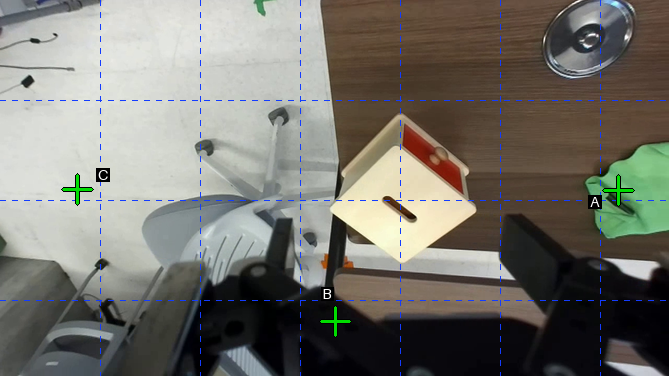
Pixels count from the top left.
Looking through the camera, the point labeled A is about 23 in away.
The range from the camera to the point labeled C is 82 in.
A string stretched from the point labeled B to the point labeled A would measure 26 in.
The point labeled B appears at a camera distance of 3 in.
